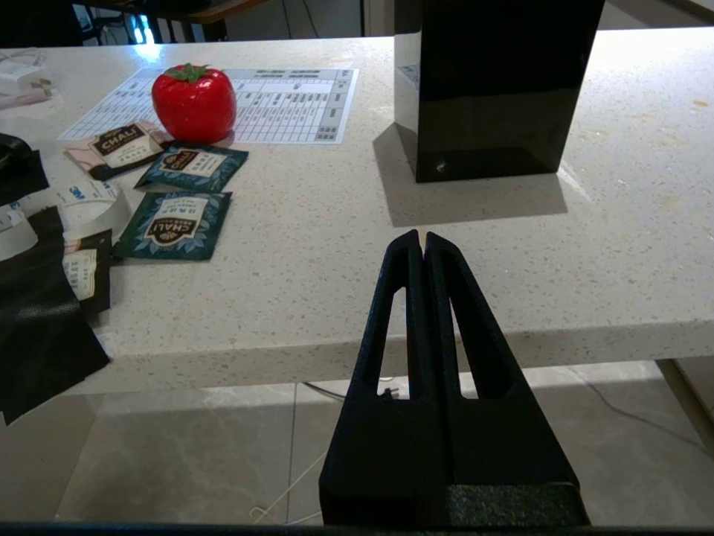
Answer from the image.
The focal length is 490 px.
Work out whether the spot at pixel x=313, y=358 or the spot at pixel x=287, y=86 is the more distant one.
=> the spot at pixel x=287, y=86
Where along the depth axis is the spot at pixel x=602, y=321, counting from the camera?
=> ~12.0 inches
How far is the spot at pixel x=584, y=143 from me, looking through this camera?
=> ~18.9 inches
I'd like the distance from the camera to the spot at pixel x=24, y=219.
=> ~15.2 inches
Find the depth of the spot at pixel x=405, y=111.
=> ~17.4 inches
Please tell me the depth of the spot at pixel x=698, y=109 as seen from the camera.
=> ~20.9 inches
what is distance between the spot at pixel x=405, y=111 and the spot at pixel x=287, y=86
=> ~9.3 inches
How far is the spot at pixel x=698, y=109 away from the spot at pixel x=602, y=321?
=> ~15.1 inches
